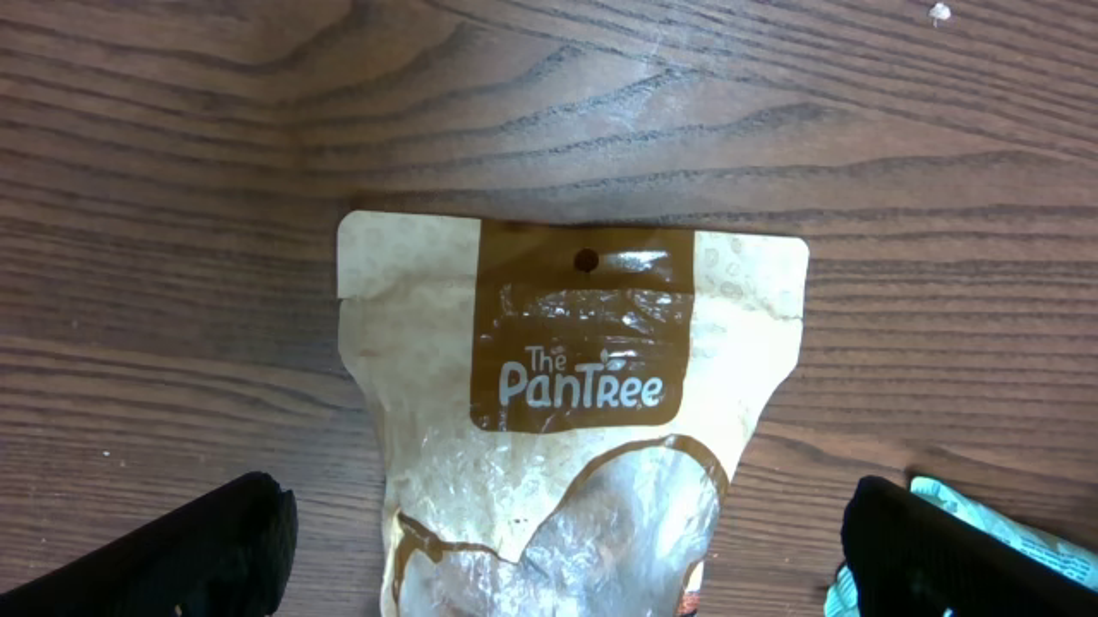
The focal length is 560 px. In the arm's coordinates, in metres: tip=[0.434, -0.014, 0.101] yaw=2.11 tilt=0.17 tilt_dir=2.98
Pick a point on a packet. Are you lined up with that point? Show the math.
Packet: at (570, 353)
Spot straight below the gripper: (520, 335)
Gap right in the picture ≈ 0.016 m
Gap up in the picture ≈ -0.006 m
Picture right, in the arm's axes = (cos(yaw), sin(yaw)) = (cos(2.11), sin(2.11)) = (-0.513, 0.858)
Picture up, in the arm's axes = (-sin(yaw), cos(yaw)) = (-0.858, -0.513)
Move = gap right × picture right + gap up × picture up = 0.016 × (-0.513, 0.858) + (-0.006) × (-0.858, -0.513) = (-0.003, 0.017) m
Goal = tip + move = (0.434, -0.014) + (-0.003, 0.017) = (0.431, 0.003) m
Distance to move = √((-0.003)² + 0.017²) = 0.017 m
Lined up (within 0.02 m)? 0.017 < 0.02, so yes
